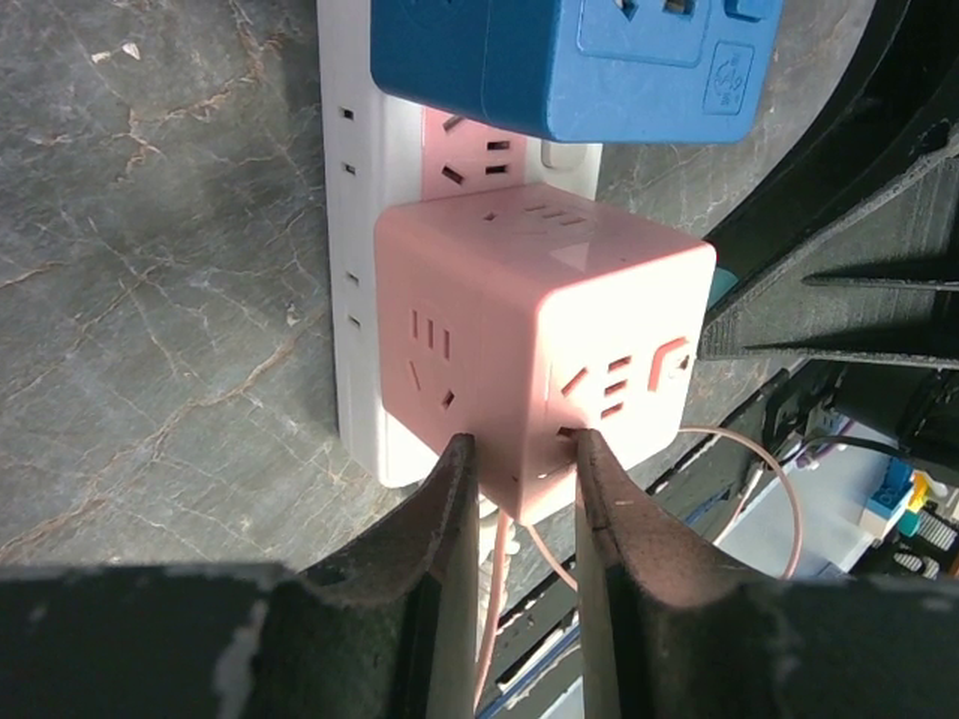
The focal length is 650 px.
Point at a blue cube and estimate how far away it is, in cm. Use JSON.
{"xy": [568, 71], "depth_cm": 10.2}
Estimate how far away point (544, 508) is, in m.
0.147
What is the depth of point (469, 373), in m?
0.142
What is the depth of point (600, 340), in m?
0.135
